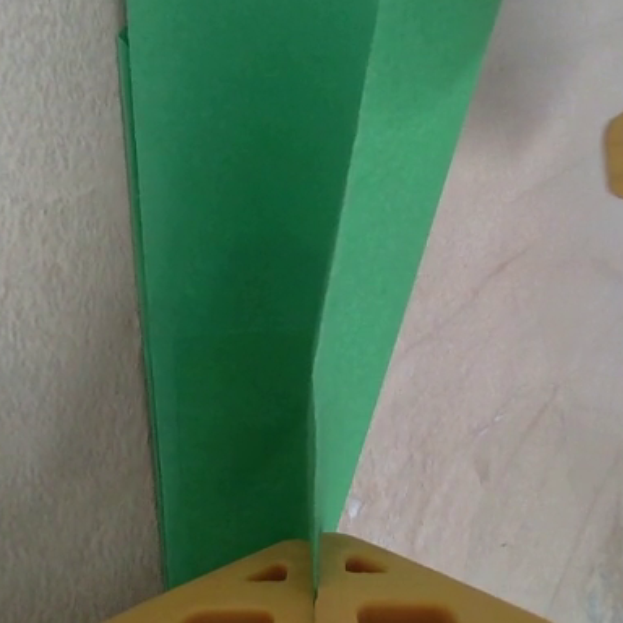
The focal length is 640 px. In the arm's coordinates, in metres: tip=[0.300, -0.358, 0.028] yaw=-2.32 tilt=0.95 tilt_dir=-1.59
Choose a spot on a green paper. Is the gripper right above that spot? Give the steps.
Green paper: at (300, 78)
Where the gripper would land: (263, 552)
Gap right in the picture ≈ 0.004 m
Gap up in the picture ≈ 0.080 m
Picture right, in the arm's axes = (cos(yaw), sin(yaw)) = (cos(-2.32), sin(-2.32)) = (-0.681, -0.732)
Picture up, in the arm's axes = (-sin(yaw), cos(yaw)) = (0.732, -0.681)
Move = gap right × picture right + gap up × picture up = 0.004 × (-0.681, -0.732) + 0.080 × (0.732, -0.681) = (0.056, -0.057) m
New position = tip + move = (0.300, -0.358) + (0.056, -0.057) = (0.356, -0.415) m
Length of the move = √(0.056² + (-0.057)²) = 0.080 m
Lined up (within 0.02 m)? 0.080 ≥ 0.02, so no
